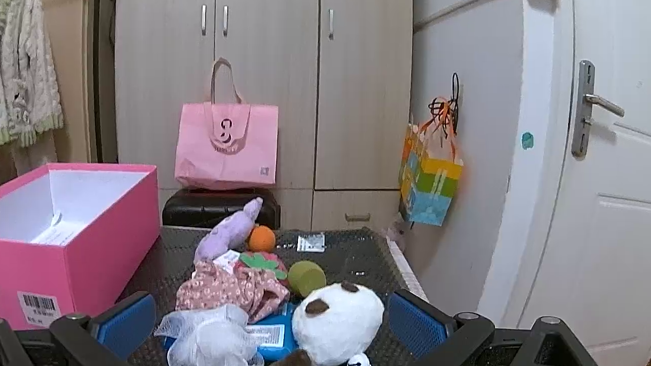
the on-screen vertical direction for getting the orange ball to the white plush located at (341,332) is down
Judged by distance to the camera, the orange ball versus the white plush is farther.
